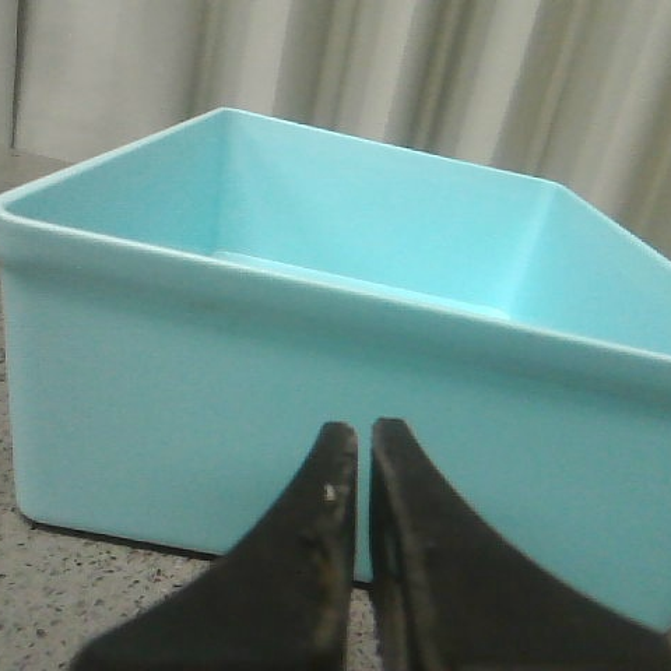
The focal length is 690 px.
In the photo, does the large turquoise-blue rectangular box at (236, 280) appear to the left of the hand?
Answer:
Yep
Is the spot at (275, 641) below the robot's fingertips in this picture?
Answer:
Yep
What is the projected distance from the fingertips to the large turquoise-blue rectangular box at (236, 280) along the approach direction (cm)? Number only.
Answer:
7.7
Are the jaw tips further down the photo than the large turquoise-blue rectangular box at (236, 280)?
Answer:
Yep
